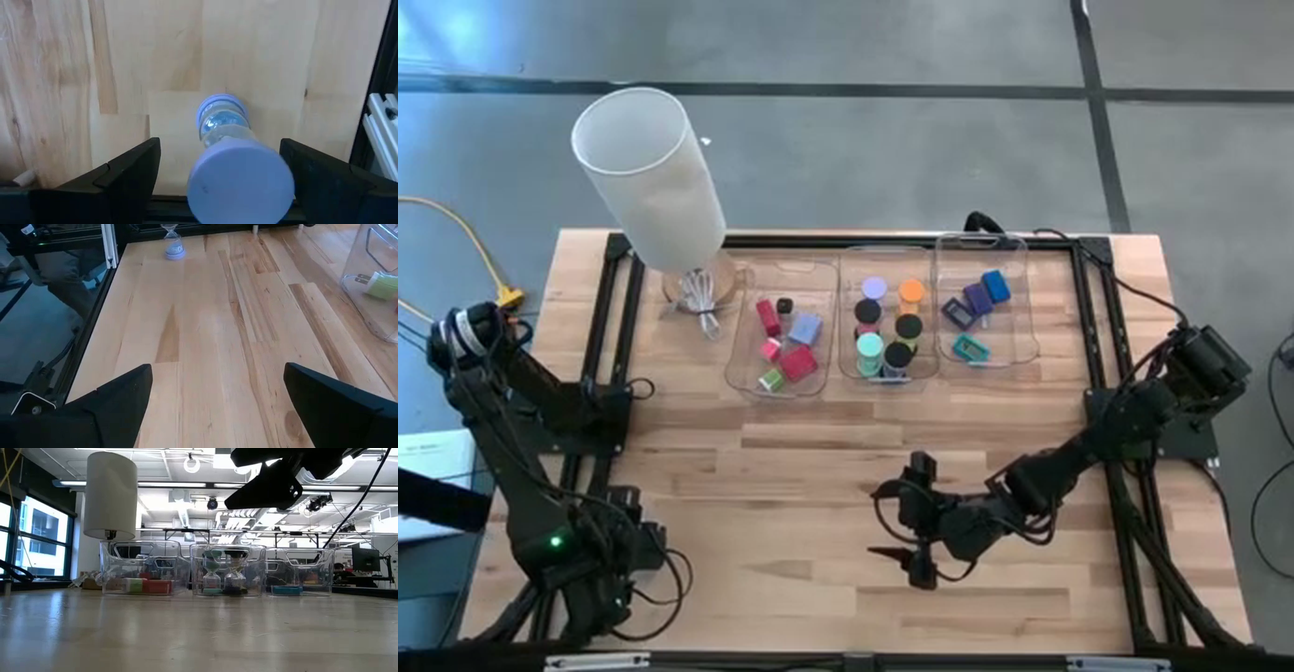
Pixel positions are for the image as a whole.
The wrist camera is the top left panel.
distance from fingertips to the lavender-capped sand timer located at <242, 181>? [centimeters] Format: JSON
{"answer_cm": 3.2}
